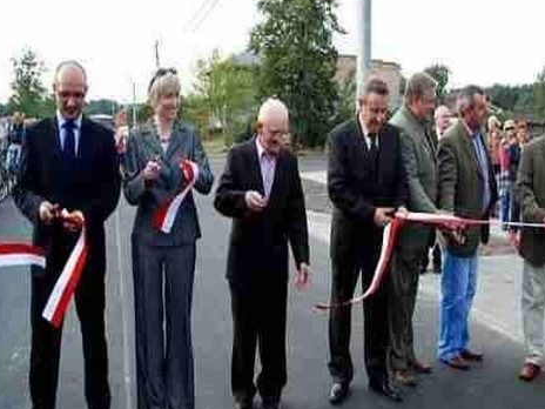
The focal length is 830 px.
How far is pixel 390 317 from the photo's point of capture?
605 cm

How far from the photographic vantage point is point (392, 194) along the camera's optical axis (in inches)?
226

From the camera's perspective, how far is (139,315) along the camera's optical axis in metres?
5.22

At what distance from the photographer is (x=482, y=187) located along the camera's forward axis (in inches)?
255

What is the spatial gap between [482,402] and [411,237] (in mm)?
1259

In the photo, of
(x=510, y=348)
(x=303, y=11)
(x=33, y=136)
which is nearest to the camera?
(x=33, y=136)

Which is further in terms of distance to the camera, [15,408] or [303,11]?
[303,11]

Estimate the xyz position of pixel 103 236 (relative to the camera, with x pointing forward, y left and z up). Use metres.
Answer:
(5.10, 1.03, -0.20)

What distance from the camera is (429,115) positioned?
620 centimetres

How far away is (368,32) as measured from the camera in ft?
48.0

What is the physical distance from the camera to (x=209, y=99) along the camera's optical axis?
68.8 metres

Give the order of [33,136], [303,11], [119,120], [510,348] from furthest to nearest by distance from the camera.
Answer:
[303,11] → [510,348] → [119,120] → [33,136]

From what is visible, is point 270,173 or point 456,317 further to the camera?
point 456,317

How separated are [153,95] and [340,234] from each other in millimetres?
1629

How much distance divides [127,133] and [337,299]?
6.07ft

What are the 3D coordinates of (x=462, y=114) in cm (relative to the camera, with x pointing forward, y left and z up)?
(648, -149, 71)

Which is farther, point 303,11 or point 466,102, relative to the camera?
point 303,11

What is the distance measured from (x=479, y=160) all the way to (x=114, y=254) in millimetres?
7331

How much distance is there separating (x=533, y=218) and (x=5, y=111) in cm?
5181

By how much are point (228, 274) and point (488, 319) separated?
3675mm

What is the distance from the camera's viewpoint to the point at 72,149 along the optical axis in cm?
489

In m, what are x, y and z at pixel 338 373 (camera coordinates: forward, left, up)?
(5.81, -0.47, -1.19)

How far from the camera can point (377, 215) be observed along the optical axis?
5.52m
